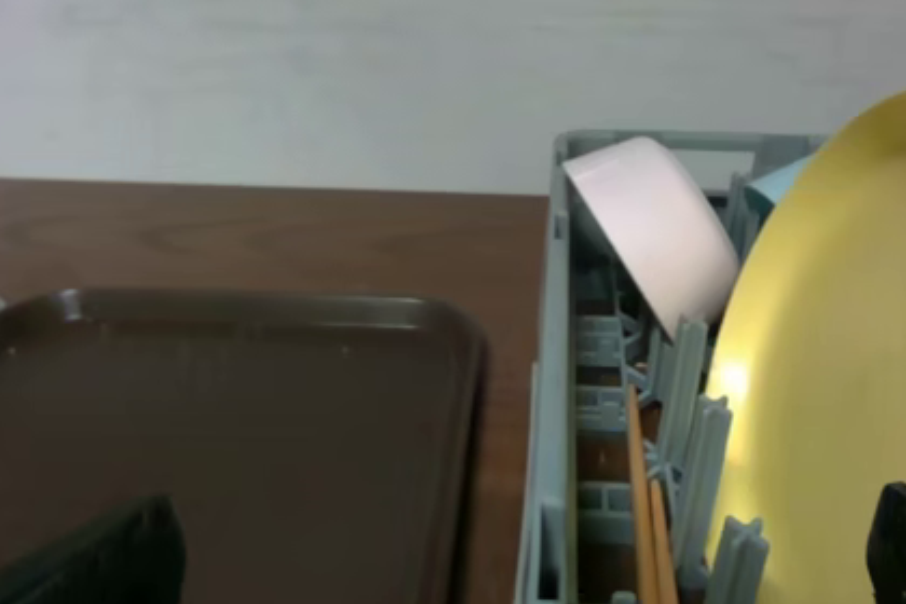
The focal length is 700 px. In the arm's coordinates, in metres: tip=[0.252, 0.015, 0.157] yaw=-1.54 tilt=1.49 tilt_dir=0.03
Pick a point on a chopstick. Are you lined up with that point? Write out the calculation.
Chopstick: pixel (650, 598)
Where the gripper would land if lowered straight down: below the image
Offset right in the image: about 0.047 m
Offset up in the image: about 0.103 m
Image right, in the arm's axes = (cos(yaw), sin(yaw)) = (cos(-1.54), sin(-1.54)) = (0.031, -1.000)
Image up, in the arm's axes = (-sin(yaw), cos(yaw)) = (1.000, 0.031)
Move = offset right * image right + offset up * image up = 0.047 * (0.031, -1.000) + 0.103 * (1.000, 0.031) = (0.104, -0.044) m
Target = tip + move = (0.252, 0.015) + (0.104, -0.044) = (0.356, -0.029) m
Distance to move = sqrt(0.104^2 + (-0.044)^2) = 0.113 m
Lined up (within 0.02 m)? 0.113 >= 0.02, so no
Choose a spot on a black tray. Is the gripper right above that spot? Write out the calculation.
Black tray: pixel (275, 406)
Where the gripper would land if lowered straight down: below the image
Offset right in the image: about -0.128 m
Offset up in the image: about 0.224 m
Image right, in the arm's axes = (cos(yaw), sin(yaw)) = (cos(-1.54), sin(-1.54)) = (0.031, -1.000)
Image up, in the arm's axes = (-sin(yaw), cos(yaw)) = (1.000, 0.031)
Move = offset right * image right + offset up * image up = -0.128 * (0.031, -1.000) + 0.224 * (1.000, 0.031) = (0.220, 0.135) m
Target = tip + move = (0.252, 0.015) + (0.220, 0.135) = (0.472, 0.150) m
Distance to move = sqrt(0.220^2 + 0.135^2) = 0.258 m
Lined up (within 0.02 m)? 0.258 >= 0.02, so no
